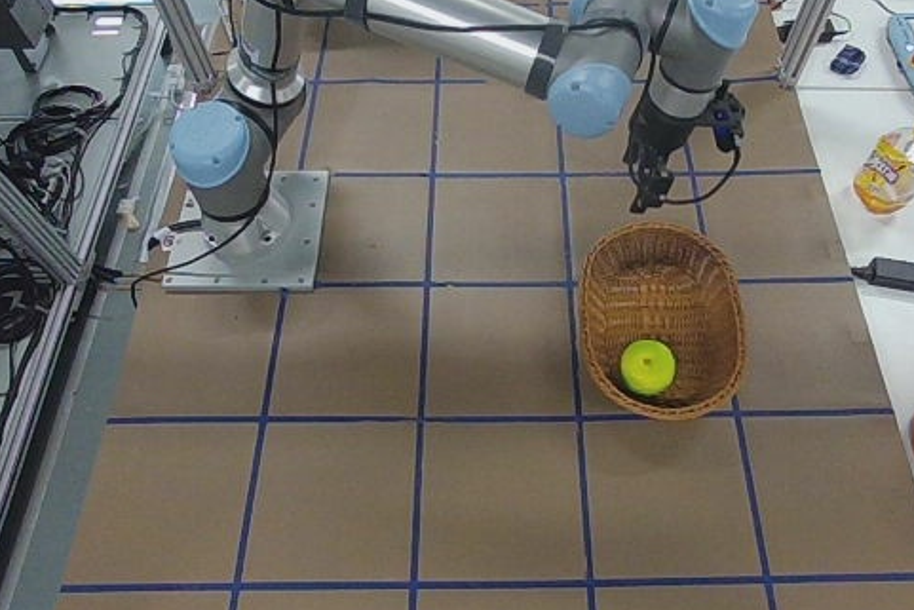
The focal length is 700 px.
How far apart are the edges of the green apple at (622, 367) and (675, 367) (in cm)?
7.7
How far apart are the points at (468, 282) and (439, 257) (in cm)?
7.2
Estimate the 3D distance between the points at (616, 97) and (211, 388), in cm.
76.2
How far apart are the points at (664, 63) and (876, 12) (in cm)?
116.0
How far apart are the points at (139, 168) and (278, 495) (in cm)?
179.6
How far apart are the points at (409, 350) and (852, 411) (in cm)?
68.5
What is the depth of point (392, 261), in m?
1.210
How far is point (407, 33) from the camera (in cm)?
71.4
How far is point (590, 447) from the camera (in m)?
1.039
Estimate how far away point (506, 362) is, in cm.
111.3
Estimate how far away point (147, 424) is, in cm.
105.8
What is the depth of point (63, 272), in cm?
194.2
